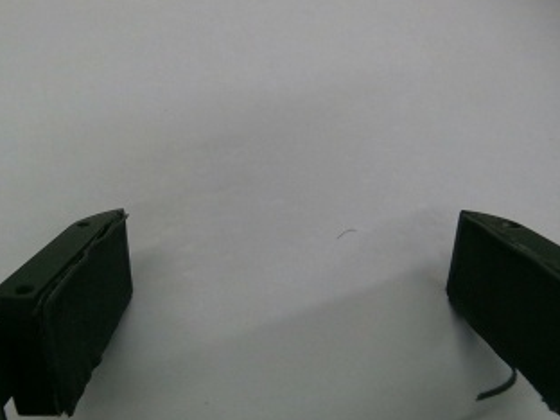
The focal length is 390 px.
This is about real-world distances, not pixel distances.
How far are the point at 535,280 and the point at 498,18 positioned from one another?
4.93 inches

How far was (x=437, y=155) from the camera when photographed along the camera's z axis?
0.123 meters

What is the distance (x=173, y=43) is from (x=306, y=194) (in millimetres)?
77

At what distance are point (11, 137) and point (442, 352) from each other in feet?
0.458

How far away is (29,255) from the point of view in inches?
3.97

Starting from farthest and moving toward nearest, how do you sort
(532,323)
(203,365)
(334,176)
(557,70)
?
(557,70)
(334,176)
(203,365)
(532,323)

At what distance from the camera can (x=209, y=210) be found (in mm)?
111

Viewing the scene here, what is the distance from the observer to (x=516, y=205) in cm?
11.6

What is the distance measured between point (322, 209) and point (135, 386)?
0.066 metres

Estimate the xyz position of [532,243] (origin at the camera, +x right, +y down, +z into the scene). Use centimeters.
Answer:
(4.6, 0.6, 7.4)

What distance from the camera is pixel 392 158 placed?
0.398 feet

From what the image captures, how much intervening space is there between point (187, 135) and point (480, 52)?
10.8 cm

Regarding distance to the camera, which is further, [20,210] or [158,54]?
[158,54]

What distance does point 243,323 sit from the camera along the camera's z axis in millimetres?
97

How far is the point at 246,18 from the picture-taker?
0.482 feet

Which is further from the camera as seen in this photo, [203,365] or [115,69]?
[115,69]

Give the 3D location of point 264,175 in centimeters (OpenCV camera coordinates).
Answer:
(-0.5, -1.0, 11.7)

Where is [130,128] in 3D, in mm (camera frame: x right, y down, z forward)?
(-48, -26, 122)

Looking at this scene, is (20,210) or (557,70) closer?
(20,210)

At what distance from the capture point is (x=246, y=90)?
0.131 m

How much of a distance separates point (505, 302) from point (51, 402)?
3.23 inches

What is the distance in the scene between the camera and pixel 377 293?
10.2cm

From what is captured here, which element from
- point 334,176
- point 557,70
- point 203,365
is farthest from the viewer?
point 557,70
